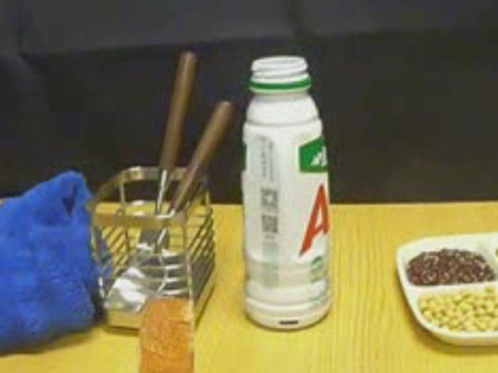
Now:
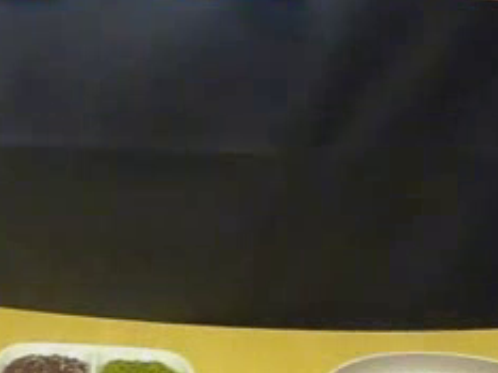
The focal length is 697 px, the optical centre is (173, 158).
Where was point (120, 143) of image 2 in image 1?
[464, 26]
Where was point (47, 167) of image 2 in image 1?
[393, 56]
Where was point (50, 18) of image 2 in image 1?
out of view
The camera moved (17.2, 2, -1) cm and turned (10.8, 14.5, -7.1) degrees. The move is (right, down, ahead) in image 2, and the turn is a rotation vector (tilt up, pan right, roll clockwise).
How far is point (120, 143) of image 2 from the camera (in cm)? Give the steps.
In image 1: (464, 26)
Lens distortion: too large to triangulate
Estimated depth ≈ 68.2 cm
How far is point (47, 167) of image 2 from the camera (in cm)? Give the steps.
In image 1: (393, 56)
Lens distortion: too large to triangulate
Estimated depth ≈ 68.6 cm
